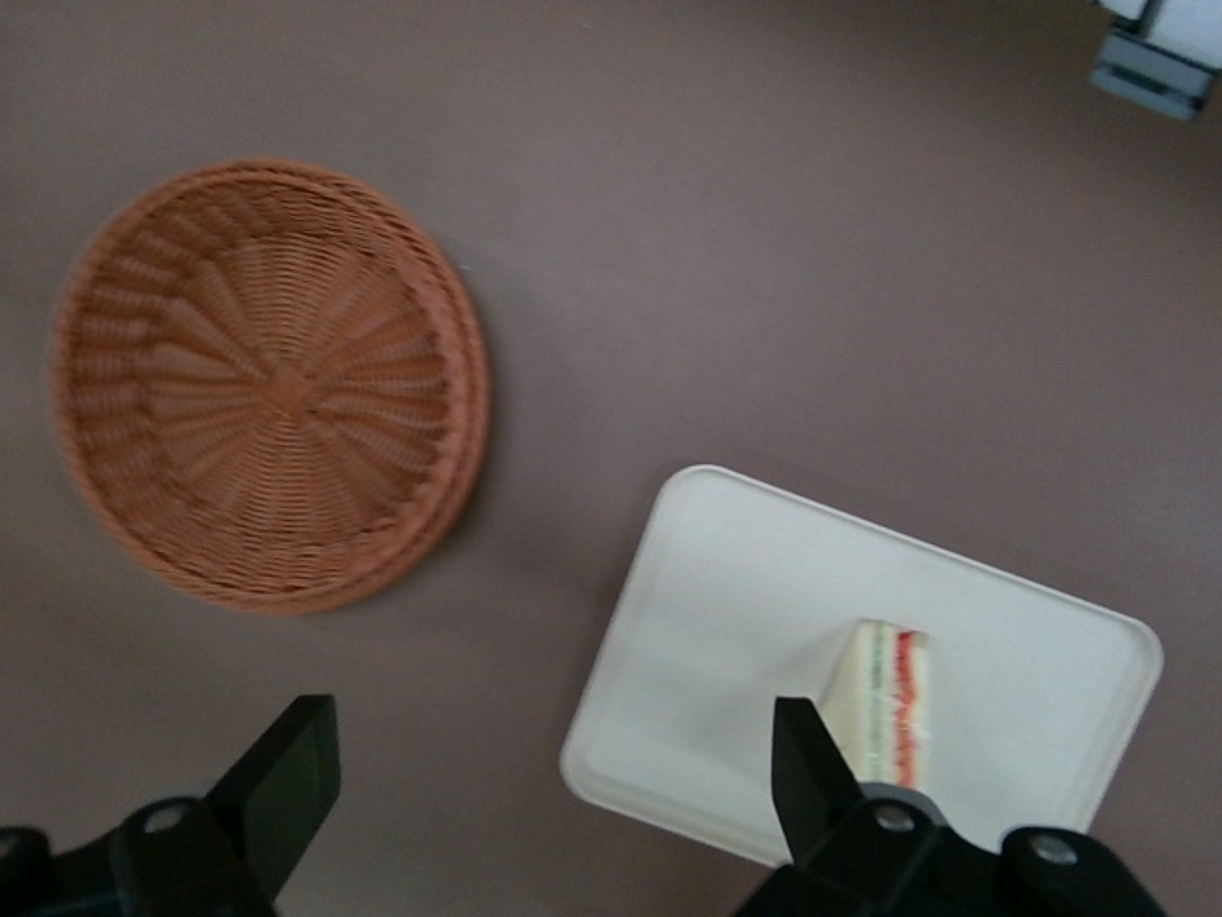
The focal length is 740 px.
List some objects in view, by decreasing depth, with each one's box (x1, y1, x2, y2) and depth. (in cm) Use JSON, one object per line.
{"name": "white rectangular tray", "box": [561, 466, 1163, 864], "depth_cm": 53.1}
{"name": "brown wicker basket", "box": [52, 160, 489, 613], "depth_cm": 51.6}

